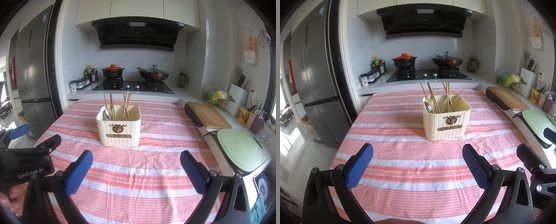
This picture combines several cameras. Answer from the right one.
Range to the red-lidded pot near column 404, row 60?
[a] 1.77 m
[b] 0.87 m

b

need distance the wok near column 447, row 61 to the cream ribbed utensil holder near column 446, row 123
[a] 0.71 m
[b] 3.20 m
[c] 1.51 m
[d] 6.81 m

a

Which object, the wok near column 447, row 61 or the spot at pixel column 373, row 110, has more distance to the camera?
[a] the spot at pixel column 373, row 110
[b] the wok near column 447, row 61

b

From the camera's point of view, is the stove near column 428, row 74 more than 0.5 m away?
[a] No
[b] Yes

b

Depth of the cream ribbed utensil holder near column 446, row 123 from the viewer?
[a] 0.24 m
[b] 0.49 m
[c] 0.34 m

c

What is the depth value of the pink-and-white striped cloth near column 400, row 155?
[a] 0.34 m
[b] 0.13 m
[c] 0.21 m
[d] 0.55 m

a

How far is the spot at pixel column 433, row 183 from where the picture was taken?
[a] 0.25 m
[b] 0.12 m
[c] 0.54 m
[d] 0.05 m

a

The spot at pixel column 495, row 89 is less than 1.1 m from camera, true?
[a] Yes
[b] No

a

